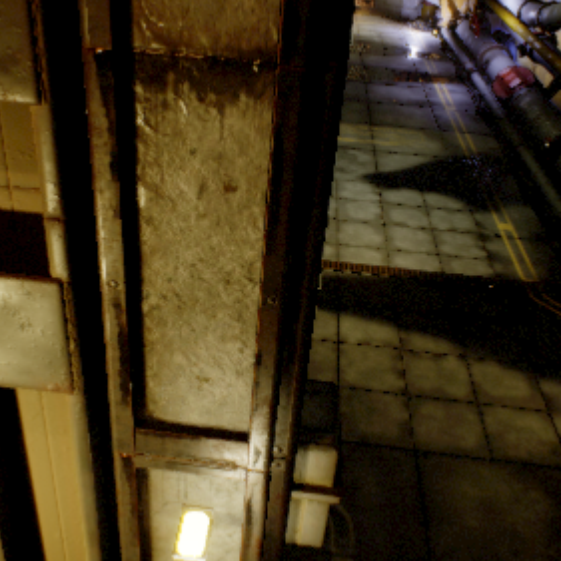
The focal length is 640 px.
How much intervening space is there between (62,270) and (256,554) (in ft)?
4.84

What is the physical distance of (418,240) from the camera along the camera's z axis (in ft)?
32.3

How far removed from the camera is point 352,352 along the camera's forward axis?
7.61 meters

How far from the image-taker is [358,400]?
6.98 metres

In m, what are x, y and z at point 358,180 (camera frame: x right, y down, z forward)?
(1.39, -1.84, 11.45)

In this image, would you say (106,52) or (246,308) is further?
(246,308)

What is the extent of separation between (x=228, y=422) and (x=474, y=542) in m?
4.19

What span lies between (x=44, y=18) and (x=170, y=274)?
0.84m

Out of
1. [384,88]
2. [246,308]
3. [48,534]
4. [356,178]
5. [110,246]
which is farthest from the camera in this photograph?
[384,88]

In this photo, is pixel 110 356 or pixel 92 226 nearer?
pixel 92 226

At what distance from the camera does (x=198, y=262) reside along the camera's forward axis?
6.50 feet

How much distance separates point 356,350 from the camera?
7.64 m

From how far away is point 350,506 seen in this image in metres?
5.91

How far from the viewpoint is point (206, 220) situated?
1895 mm

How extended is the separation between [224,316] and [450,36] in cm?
2039

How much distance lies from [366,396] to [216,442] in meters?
4.86

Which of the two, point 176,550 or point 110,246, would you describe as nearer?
point 110,246

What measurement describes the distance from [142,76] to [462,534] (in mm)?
5302

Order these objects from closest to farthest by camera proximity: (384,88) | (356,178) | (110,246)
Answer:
(110,246) → (356,178) → (384,88)

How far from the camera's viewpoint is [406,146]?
1294cm

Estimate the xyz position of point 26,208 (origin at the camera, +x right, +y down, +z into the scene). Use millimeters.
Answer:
(-819, -237, 2021)

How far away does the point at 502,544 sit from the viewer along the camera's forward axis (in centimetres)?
574

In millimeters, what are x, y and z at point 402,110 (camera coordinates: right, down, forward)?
(2830, -4013, 14733)
